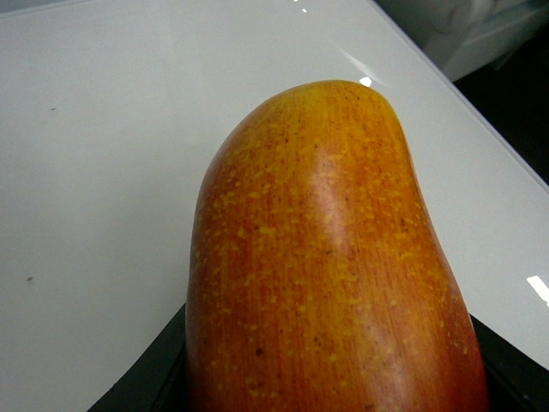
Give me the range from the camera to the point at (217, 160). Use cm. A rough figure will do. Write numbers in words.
eight centimetres
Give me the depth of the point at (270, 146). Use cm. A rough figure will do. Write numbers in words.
seven centimetres
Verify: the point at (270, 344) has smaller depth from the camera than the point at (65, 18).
yes
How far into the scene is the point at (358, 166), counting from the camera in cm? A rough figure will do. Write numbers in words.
six centimetres
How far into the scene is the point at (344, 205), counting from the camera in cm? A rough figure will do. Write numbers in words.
six centimetres
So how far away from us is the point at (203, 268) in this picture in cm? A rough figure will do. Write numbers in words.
six centimetres
